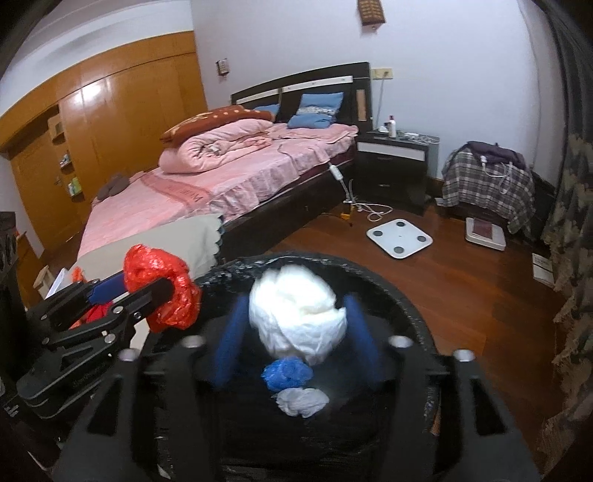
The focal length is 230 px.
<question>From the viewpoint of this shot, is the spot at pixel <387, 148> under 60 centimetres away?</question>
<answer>no</answer>
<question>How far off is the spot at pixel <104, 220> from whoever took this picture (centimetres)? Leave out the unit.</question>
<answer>92.8</answer>
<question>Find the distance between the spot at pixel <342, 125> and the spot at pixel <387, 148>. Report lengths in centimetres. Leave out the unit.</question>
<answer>50.9</answer>
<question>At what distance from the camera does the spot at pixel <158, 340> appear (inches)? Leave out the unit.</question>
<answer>8.6</answer>
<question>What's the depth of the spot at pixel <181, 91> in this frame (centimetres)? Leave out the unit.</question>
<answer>254.7</answer>
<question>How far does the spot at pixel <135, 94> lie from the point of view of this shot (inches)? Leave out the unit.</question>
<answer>81.3</answer>
